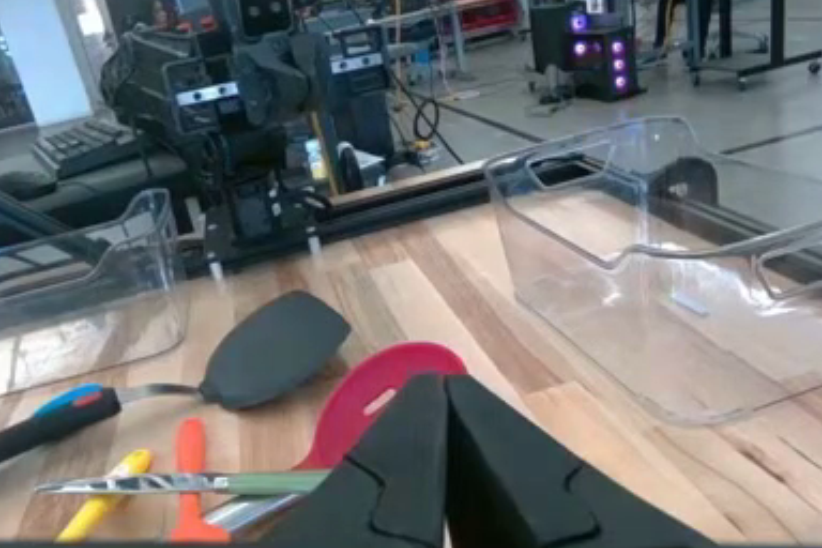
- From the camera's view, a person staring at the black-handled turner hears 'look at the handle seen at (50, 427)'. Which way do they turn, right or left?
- left
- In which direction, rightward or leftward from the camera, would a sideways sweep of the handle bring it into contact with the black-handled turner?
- rightward
